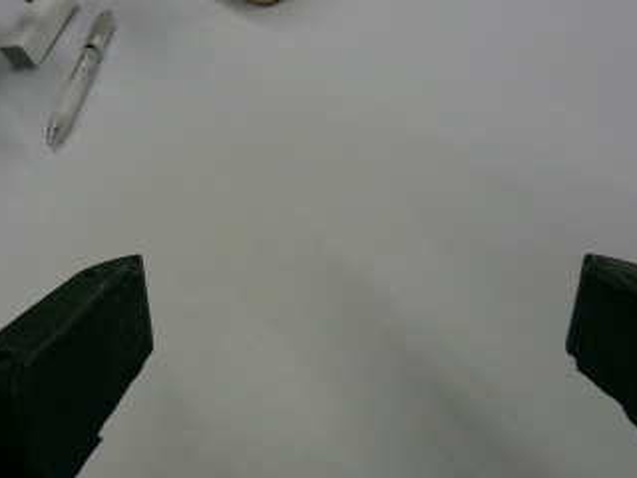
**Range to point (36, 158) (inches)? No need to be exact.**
Approximately 10 in.

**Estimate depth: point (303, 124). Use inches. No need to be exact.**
Approximately 10 in.

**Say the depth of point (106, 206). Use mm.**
Around 228 mm.

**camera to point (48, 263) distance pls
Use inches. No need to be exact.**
That's 8 in.

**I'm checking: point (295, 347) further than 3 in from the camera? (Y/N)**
Y.

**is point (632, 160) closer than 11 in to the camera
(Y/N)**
Y.

